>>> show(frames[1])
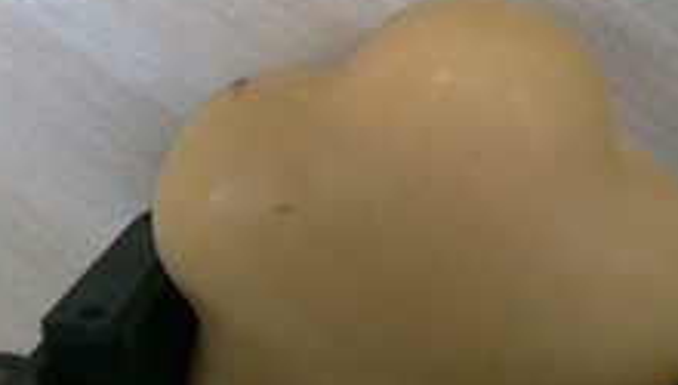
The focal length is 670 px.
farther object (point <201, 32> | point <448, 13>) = point <201, 32>
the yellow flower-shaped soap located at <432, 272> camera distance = 65 millimetres
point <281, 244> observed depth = 68 millimetres
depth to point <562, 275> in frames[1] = 64 millimetres
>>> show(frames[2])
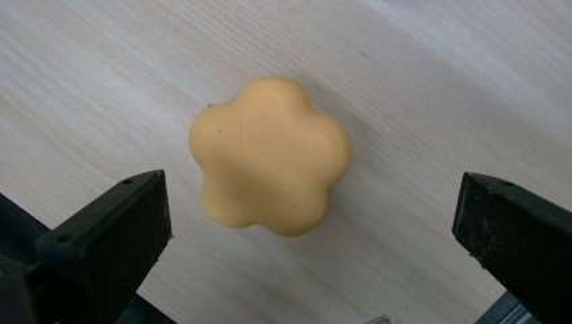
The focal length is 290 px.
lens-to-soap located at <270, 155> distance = 109 millimetres
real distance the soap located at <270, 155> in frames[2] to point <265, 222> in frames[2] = 25 millimetres
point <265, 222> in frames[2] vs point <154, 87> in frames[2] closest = point <265, 222> in frames[2]
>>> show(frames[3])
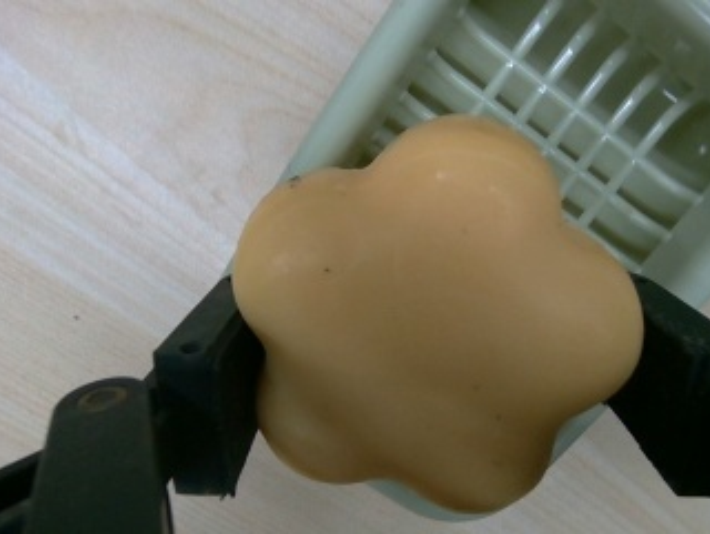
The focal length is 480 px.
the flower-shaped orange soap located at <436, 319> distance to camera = 65 millimetres
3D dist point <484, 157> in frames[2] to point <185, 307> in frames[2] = 170 millimetres
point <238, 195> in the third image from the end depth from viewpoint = 68 millimetres
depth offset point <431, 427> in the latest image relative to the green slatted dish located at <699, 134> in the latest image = -43 millimetres
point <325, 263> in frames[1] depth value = 67 millimetres
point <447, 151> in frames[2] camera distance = 134 millimetres
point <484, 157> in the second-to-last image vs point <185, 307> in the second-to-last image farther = point <185, 307> in the second-to-last image
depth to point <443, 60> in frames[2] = 130 millimetres
